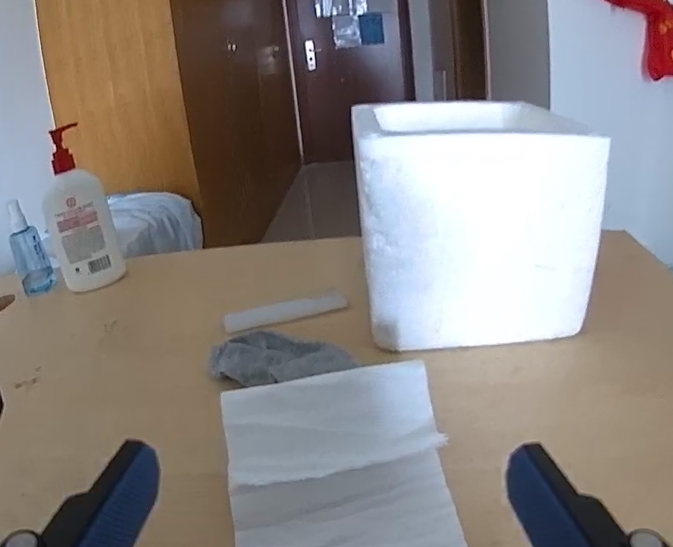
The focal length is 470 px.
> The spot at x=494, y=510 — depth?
approx. 210 millimeters
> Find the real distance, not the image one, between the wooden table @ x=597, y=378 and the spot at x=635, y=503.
approx. 111 millimeters
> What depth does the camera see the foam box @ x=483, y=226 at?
approx. 293 millimeters
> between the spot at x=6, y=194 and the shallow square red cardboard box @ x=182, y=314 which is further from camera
not found
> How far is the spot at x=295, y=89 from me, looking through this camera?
approx. 3822 millimeters
